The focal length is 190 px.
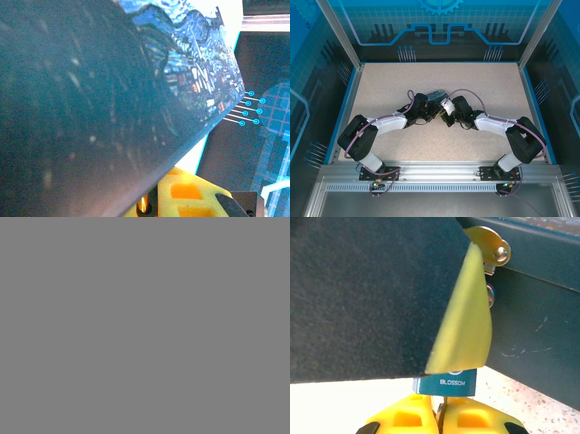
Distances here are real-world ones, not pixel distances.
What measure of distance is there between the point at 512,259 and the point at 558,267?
0.016m

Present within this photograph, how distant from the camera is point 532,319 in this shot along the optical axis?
0.092 metres

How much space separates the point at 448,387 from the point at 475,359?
0.050ft

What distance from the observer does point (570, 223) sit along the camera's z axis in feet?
0.210

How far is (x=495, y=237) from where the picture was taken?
0.069 m

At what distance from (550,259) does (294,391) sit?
0.232 meters

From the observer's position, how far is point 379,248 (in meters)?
0.038

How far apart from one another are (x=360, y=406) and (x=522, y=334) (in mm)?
151

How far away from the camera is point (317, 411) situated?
0.178m

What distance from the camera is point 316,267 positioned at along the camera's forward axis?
0.109ft

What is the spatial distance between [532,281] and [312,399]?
8.21 inches

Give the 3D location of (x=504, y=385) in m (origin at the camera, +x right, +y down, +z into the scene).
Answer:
(0.059, 0.051, 0.161)

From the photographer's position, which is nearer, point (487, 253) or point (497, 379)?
point (487, 253)

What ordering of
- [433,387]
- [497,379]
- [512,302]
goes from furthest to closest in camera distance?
[497,379] → [512,302] → [433,387]

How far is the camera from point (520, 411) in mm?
152

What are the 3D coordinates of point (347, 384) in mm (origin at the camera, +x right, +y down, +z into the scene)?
(-84, 56, 184)

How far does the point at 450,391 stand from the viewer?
2.62 inches

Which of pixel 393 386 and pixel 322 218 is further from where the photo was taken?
pixel 393 386

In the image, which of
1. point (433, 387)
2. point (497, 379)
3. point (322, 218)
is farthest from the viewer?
point (497, 379)

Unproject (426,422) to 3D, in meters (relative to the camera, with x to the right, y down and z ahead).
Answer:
(-0.003, 0.033, 0.065)

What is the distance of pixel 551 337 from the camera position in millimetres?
93

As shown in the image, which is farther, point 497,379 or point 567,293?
point 497,379
